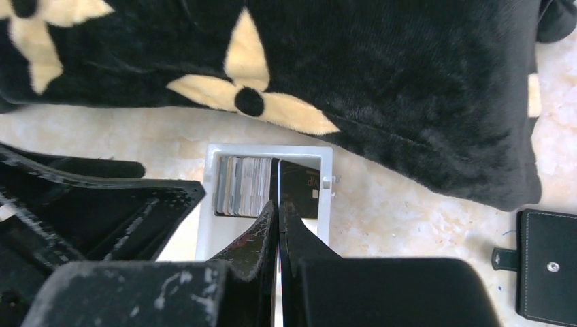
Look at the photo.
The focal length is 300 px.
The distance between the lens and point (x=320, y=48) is 0.210 meters.
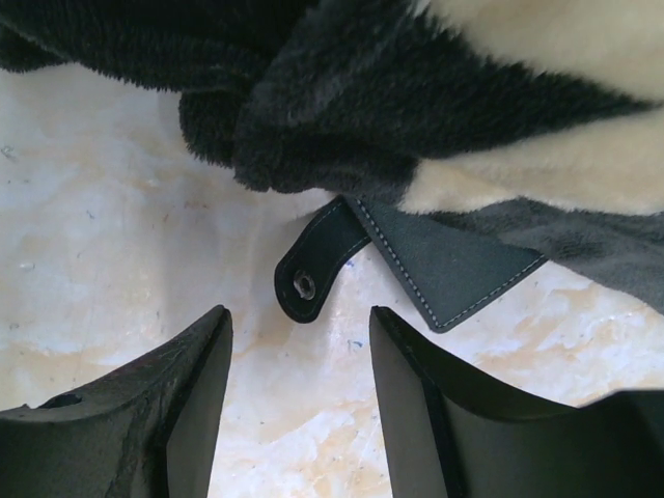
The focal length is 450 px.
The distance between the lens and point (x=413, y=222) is 0.160 meters.
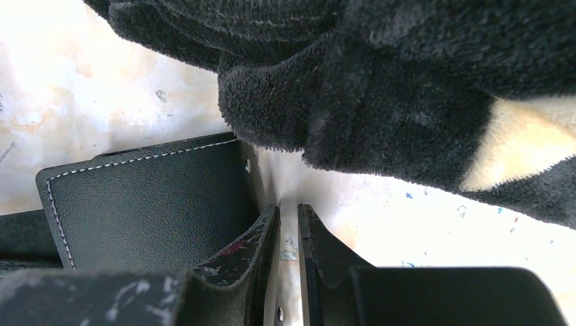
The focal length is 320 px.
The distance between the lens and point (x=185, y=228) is 0.132 meters.
